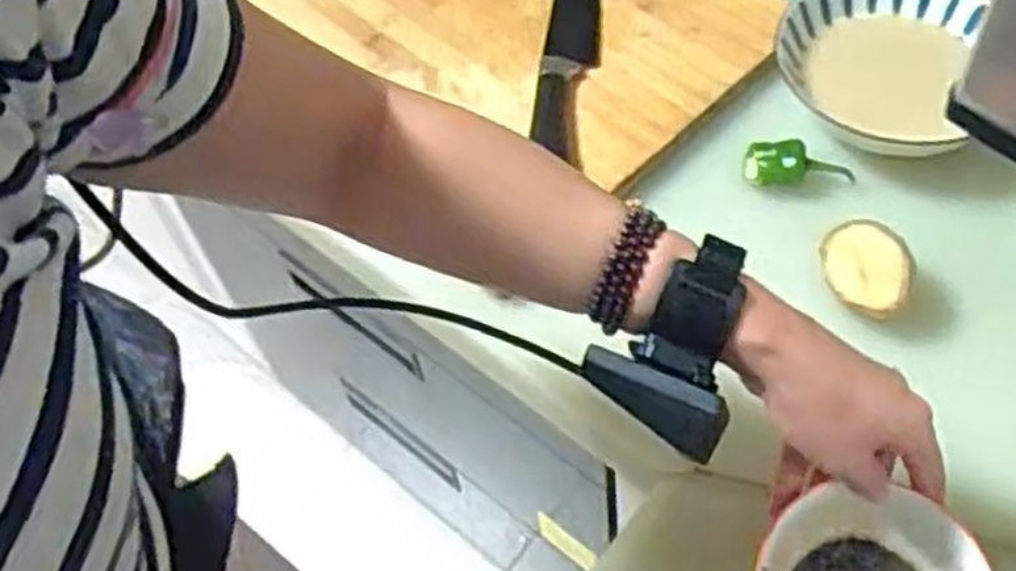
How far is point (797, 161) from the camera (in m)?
0.698
